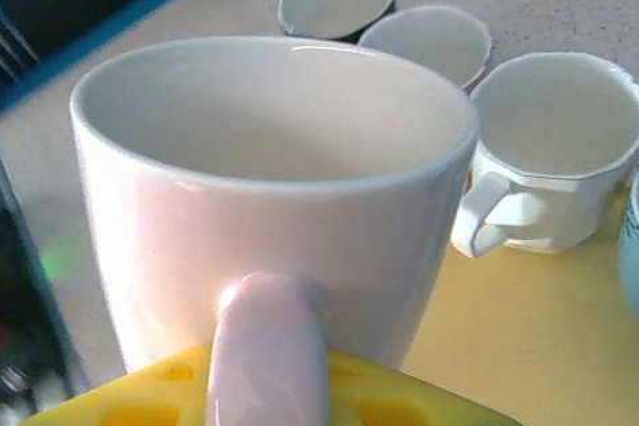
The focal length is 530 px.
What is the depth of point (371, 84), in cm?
13.0
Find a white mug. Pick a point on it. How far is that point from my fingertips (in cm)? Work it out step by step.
Where the fingertips would meet: at (261, 372), depth ≈ 9.3 cm
White mug: at (565, 116), depth ≈ 29.4 cm
Ahead = object depth − fingertip depth = 29.4 − 9.3 = 20.1 cm
Right of the fingertips ≈ 17.3 cm
Down from the fingertips ≈ -6.8 cm
Total distance = √(ahead² + right² + down²) = √(20.1² + 17.3² + (-6.8)²) = 27.4 cm
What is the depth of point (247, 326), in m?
0.07
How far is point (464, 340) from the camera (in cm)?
32.3
